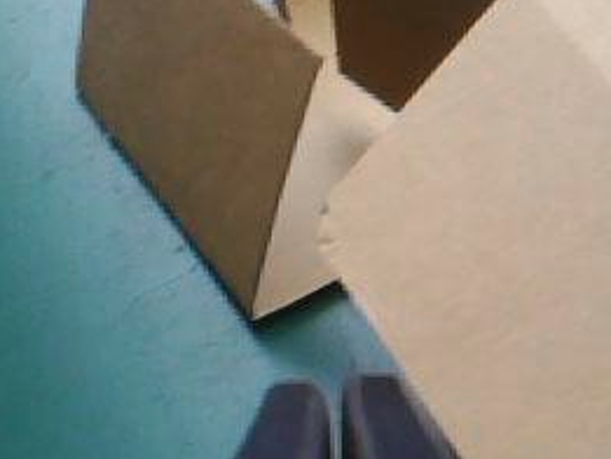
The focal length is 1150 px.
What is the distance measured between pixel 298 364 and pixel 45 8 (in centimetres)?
27.8

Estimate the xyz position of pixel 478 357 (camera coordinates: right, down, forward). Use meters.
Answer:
(0.044, 0.032, 0.296)

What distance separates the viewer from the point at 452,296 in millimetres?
305

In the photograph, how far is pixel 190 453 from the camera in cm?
37.0

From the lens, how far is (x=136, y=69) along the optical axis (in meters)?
0.46

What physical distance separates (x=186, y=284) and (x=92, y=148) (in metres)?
0.10

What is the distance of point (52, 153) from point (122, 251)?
0.250ft

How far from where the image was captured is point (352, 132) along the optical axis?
0.47 metres

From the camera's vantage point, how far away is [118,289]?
0.43m

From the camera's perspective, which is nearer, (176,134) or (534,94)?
(534,94)

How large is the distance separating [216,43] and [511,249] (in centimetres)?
15.9

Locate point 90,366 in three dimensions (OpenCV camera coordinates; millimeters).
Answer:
(-74, 47, 403)

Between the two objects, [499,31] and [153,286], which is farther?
[153,286]

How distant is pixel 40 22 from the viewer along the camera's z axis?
571 mm

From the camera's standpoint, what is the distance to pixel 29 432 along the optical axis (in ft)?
1.27

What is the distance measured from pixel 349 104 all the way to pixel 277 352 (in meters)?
0.13

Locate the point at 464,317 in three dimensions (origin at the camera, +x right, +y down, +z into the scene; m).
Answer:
(0.041, 0.023, 0.302)

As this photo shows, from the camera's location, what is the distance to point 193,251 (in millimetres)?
435

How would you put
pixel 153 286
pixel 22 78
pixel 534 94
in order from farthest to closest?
1. pixel 22 78
2. pixel 153 286
3. pixel 534 94

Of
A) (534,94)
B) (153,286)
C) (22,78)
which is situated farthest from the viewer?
(22,78)

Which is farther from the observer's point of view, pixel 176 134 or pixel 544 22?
pixel 176 134

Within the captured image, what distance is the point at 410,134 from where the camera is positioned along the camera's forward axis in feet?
1.08

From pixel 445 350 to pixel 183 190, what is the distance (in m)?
0.17
